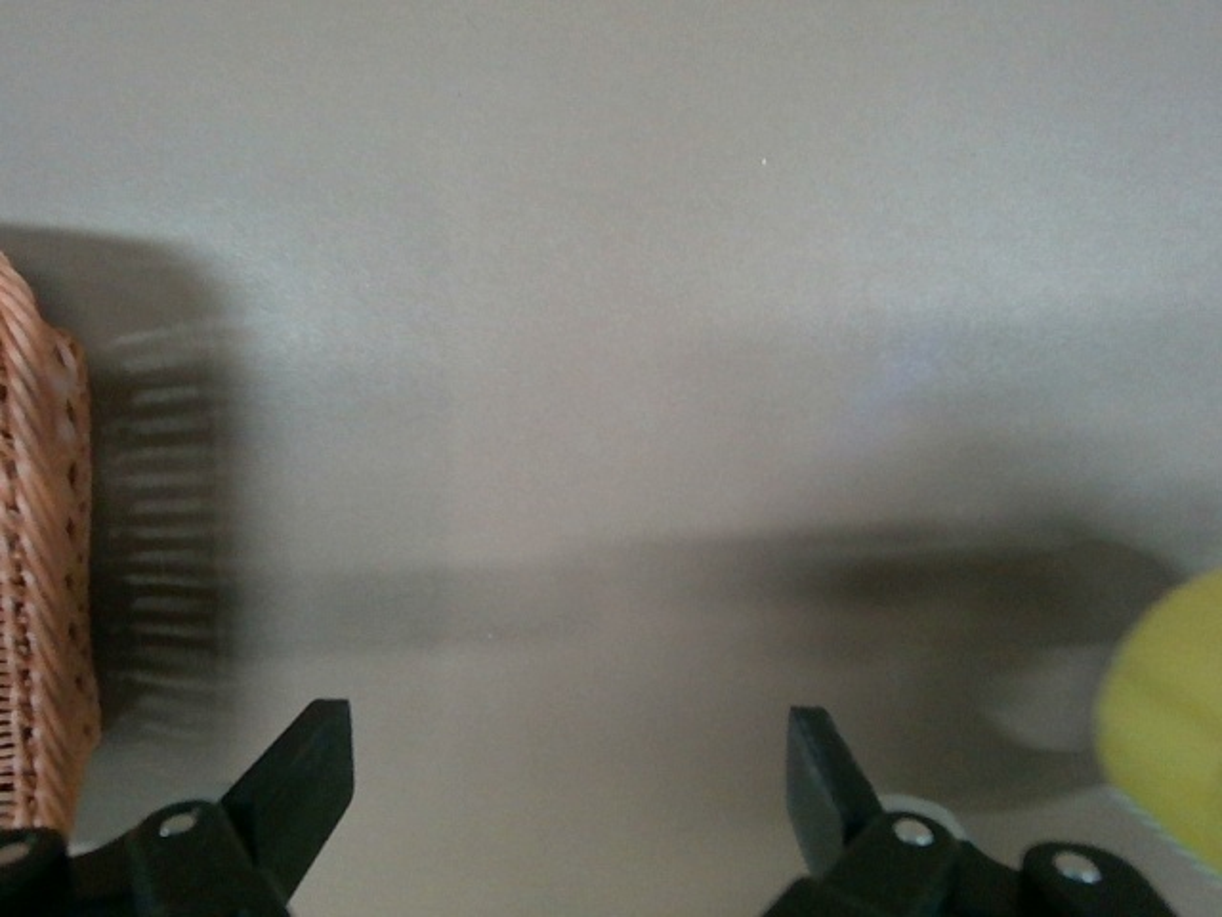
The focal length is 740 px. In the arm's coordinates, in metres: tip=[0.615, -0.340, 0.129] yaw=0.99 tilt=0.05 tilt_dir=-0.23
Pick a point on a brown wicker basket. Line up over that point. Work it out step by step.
Brown wicker basket: pixel (48, 688)
Going straight down, the gripper lands at: (584, 579)
Offset right in the picture ≈ -0.167 m
Offset up in the picture ≈ -0.012 m
Picture right, in the arm's axes = (cos(yaw), sin(yaw)) = (cos(0.99), sin(0.99)) = (0.549, 0.836)
Picture up, in the arm's axes = (-sin(yaw), cos(yaw)) = (-0.836, 0.549)
Move = offset right × picture right + offset up × picture up = -0.167 × (0.549, 0.836) + (-0.012) × (-0.836, 0.549) = (-0.082, -0.146) m
Goal = tip + move = (0.615, -0.340) + (-0.082, -0.146) = (0.533, -0.486) m
Length of the move = √((-0.082)² + (-0.146)²) = 0.167 m
Already lined up (within 0.02 m)? 0.167 ≥ 0.02, so no
